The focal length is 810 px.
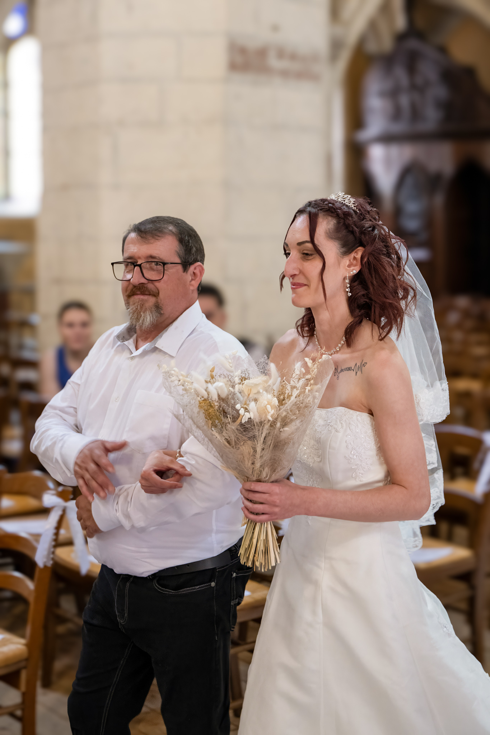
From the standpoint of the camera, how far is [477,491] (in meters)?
4.11

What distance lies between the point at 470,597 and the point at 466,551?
21cm

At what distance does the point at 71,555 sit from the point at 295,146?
11.6ft

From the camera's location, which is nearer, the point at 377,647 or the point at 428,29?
the point at 377,647

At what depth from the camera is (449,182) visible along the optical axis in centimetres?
1611

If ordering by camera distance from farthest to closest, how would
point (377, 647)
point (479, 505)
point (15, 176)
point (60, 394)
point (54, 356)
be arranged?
point (15, 176)
point (54, 356)
point (479, 505)
point (60, 394)
point (377, 647)

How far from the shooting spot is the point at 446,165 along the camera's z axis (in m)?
16.0

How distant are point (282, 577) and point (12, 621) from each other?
240cm

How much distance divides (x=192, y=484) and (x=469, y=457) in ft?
13.2

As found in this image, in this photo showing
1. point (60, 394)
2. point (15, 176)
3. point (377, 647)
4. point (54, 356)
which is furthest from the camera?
point (15, 176)

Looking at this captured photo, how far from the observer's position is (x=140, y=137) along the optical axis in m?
5.35

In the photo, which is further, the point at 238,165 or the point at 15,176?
the point at 15,176

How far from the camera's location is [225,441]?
163 centimetres

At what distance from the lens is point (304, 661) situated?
1.89m

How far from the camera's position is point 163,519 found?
184 cm

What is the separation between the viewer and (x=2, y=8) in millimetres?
11664

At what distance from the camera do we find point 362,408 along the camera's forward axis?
1.93 metres

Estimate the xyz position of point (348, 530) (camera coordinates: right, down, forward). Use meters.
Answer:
(0.25, 0.40, 1.98)

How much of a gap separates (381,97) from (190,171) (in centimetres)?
1186

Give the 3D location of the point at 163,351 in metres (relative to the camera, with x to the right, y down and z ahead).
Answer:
(-0.20, -0.04, 2.01)

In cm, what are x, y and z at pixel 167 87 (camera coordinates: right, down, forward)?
(-51, -183, 529)

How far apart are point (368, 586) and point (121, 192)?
4045mm

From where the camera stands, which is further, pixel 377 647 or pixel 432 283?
pixel 432 283
